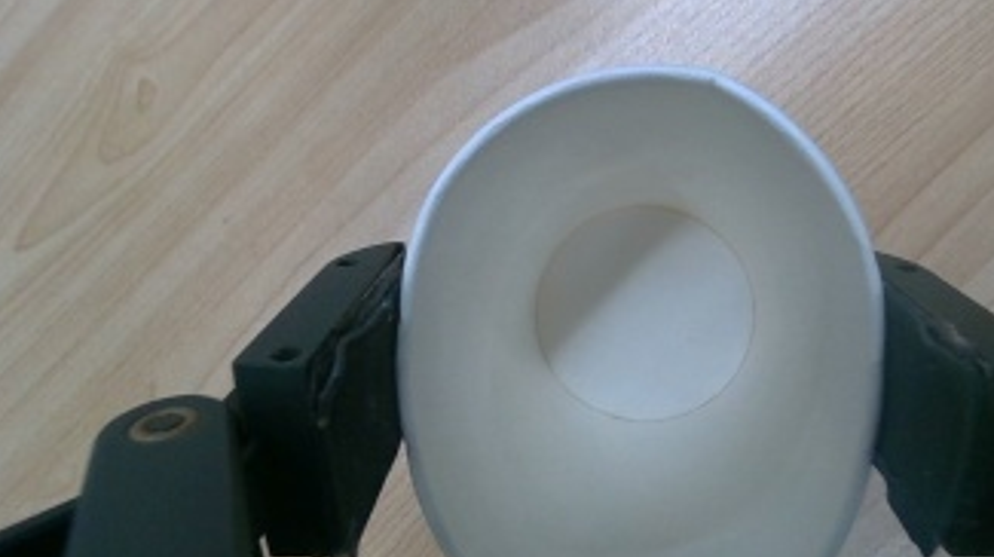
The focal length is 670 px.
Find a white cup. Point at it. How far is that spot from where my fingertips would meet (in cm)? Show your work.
Where the fingertips would meet: pixel (637, 311), depth ≈ 11.2 cm
White cup: pixel (643, 338), depth ≈ 12.5 cm
Ahead = object depth - fingertip depth = 12.5 - 11.2 = 1.3 cm
Right of the fingertips ≈ 0.2 cm
Down from the fingertips ≈ 0.5 cm
Distance = √(ahead² + right² + down²) = √(1.3² + 0.2² + 0.5²) = 1.4 cm
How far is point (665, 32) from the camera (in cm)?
16.7
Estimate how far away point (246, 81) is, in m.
0.186
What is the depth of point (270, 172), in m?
0.186
